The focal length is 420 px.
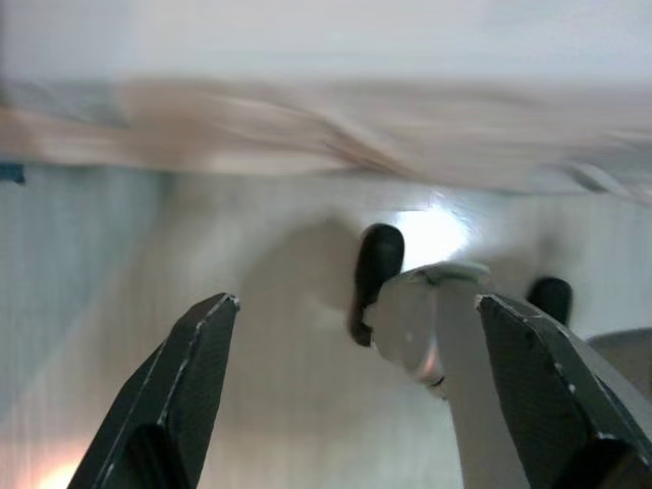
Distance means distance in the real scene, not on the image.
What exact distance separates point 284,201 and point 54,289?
393mm

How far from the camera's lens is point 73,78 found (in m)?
0.196

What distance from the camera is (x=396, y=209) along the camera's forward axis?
2.098ft

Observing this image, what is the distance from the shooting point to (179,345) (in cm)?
8.1

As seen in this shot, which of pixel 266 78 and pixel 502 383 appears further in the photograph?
pixel 266 78

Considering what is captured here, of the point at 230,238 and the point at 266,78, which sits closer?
the point at 266,78

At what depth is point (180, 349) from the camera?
8.0 cm

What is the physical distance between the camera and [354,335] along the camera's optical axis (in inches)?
26.43

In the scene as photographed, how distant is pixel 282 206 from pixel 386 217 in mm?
161

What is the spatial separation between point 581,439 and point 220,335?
0.240 ft

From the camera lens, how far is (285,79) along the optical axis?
0.606 feet

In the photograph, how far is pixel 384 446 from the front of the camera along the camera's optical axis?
0.686 m

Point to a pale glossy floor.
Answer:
(255, 409)

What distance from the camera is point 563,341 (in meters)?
0.084

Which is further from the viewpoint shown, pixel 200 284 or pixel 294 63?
pixel 200 284

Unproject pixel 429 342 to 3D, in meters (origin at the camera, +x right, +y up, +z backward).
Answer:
(0.075, -0.074, -0.309)

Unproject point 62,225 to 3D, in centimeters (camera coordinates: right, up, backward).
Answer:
(-41.5, 2.7, -64.2)

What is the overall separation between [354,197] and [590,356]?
0.564m
